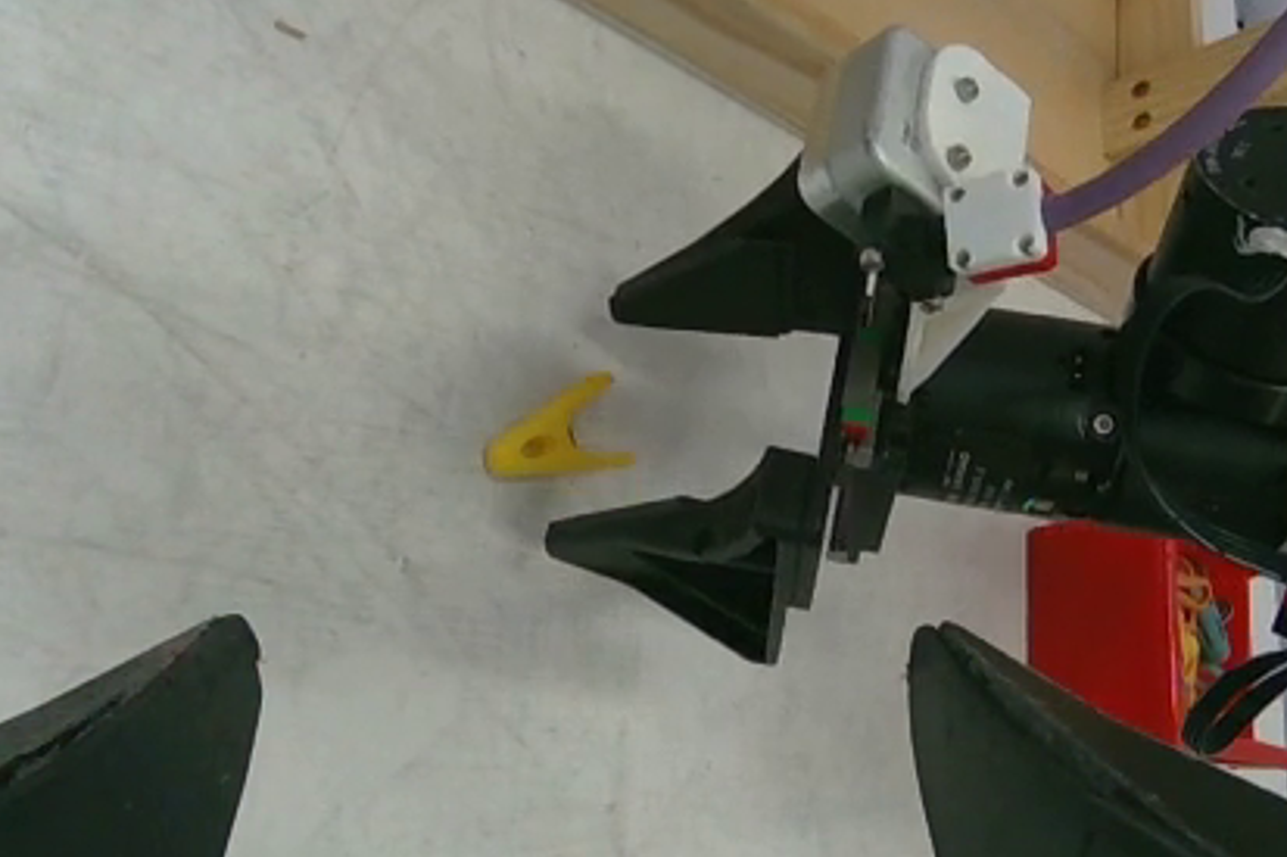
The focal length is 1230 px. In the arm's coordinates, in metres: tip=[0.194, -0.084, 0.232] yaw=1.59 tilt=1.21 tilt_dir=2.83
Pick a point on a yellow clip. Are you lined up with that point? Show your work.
Yellow clip: pixel (534, 450)
Spot straight below the gripper: (56, 691)
Offset right in the picture ≈ 0.142 m
Offset up in the picture ≈ 0.086 m
Picture right, in the arm's axes = (cos(yaw), sin(yaw)) = (cos(1.59), sin(1.59)) = (-0.019, 1.000)
Picture up, in the arm's axes = (-sin(yaw), cos(yaw)) = (-1.000, -0.019)
Move = offset right × picture right + offset up × picture up = 0.142 × (-0.019, 1.000) + 0.086 × (-1.000, -0.019) = (-0.089, 0.140) m
New position = tip + move = (0.194, -0.084) + (-0.089, 0.140) = (0.105, 0.056) m
Length of the move = √((-0.089)² + 0.140²) = 0.166 m
Lined up (within 0.02 m)? 0.166 ≥ 0.02, so no
